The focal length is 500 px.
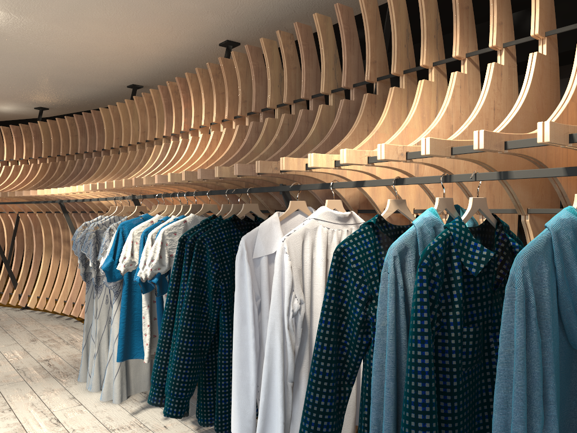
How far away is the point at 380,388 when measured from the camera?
5.00 feet

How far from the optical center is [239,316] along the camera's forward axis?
2.08 meters

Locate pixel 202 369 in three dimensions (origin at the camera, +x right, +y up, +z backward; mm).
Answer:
(-437, -821, -2538)

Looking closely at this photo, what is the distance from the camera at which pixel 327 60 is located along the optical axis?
120 inches

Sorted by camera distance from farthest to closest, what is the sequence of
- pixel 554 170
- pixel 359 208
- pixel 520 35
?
1. pixel 520 35
2. pixel 359 208
3. pixel 554 170

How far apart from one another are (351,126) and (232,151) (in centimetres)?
111

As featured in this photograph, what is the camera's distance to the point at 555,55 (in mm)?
2148

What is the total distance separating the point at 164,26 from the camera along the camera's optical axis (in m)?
3.94

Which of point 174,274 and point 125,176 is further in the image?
point 125,176

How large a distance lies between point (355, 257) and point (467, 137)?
30.9 inches

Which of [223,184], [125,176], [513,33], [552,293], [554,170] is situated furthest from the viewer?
[125,176]

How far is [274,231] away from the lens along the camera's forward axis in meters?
2.17

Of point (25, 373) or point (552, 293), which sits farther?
point (25, 373)

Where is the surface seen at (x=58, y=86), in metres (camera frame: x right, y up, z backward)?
(-2.68, 1.41, -5.82)

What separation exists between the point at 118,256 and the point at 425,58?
214cm

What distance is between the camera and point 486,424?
1551mm

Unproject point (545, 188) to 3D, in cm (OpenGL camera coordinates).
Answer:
(108, 8, -209)

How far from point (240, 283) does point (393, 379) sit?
83cm

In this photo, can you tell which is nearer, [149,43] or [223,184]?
[223,184]

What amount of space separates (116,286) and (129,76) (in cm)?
283

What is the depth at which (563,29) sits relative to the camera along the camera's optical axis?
6.67ft

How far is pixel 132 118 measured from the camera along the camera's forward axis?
535 centimetres

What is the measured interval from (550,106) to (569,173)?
2.90 feet
